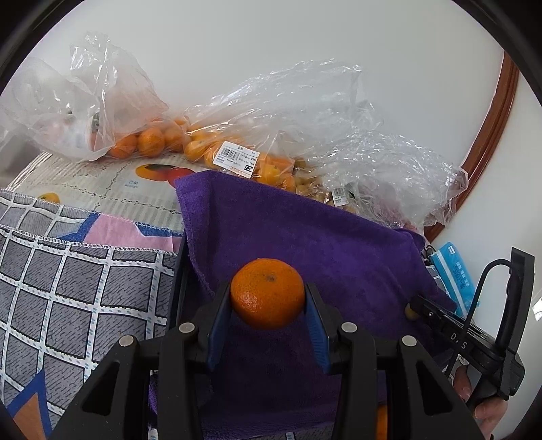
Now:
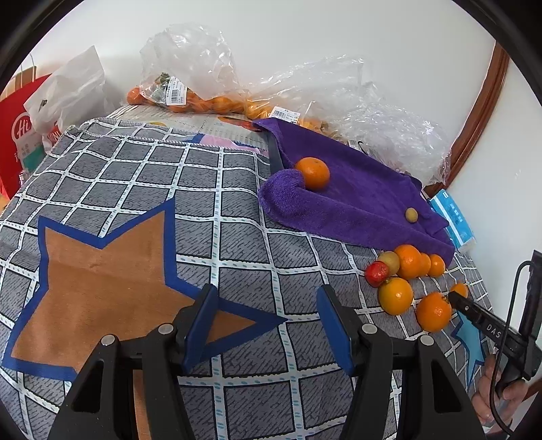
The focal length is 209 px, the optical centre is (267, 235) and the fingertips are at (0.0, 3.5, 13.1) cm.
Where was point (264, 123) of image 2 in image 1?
[185, 187]
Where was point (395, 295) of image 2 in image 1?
out of view
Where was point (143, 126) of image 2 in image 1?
[32, 204]
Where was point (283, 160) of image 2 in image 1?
[195, 288]
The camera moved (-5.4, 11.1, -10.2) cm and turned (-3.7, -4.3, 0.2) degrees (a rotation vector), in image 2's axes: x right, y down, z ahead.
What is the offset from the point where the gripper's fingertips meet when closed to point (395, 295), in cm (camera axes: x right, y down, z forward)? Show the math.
Same point in image 1: out of view, so can't triangulate
Depth by eye ≈ 14.6 cm
Right of the camera ≈ 10.8 cm
Down from the camera ≈ 5.1 cm
From the fingertips = (right, down, depth) - fingertips = (10.8, 5.1, 14.6) - (0.0, 3.5, 13.1) = (10.8, 1.6, 1.5) cm
Between the fingers? no
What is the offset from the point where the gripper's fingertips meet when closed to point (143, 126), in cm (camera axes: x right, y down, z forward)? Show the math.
Same point in image 1: (32, 204)
Lens distortion: too large to triangulate
Depth by eye ≈ 21.6 cm
Right of the camera ≈ -16.7 cm
Down from the camera ≈ -14.7 cm
From the fingertips = (right, down, depth) - fingertips = (-16.7, -14.7, 21.6) - (0.0, 3.5, 13.1) = (-16.7, -18.2, 8.5) cm
Between the fingers? no
